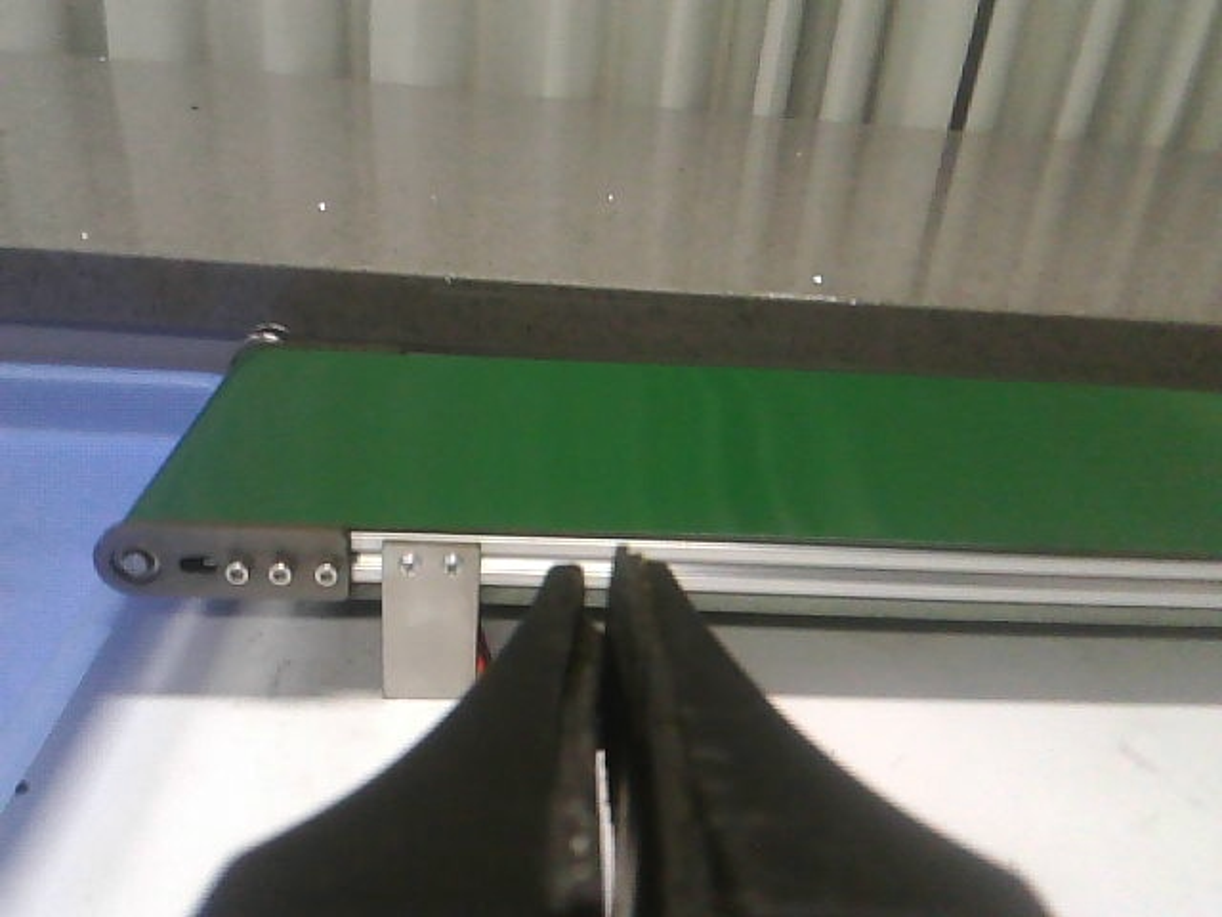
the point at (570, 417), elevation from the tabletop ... 2.7 inches
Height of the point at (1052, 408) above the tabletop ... 2.9 inches
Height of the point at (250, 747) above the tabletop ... 0.0 inches
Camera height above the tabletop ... 9.9 inches
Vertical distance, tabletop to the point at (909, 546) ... 2.7 inches
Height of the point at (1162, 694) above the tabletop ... 0.0 inches
